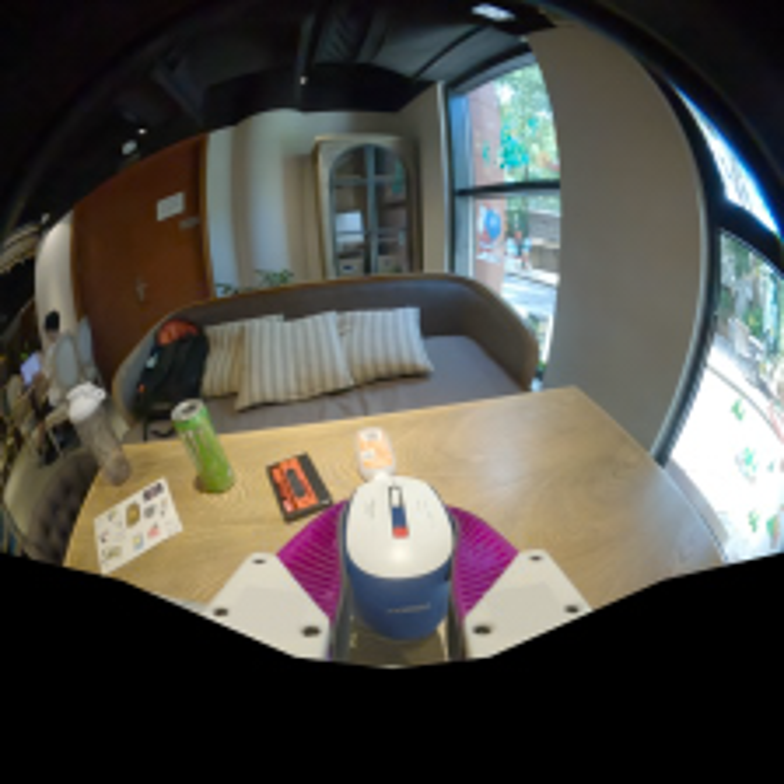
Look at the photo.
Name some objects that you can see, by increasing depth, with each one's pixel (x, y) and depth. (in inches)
1. green drink can: [194, 425], 14.4 in
2. orange and black cassette: [299, 491], 16.6 in
3. black backpack: [173, 372], 42.7 in
4. striped pillow: [285, 362], 45.1 in
5. striped pillow: [222, 372], 46.2 in
6. striped pillow: [379, 344], 47.2 in
7. gray sofa: [477, 344], 52.0 in
8. glass door cabinet: [365, 183], 80.5 in

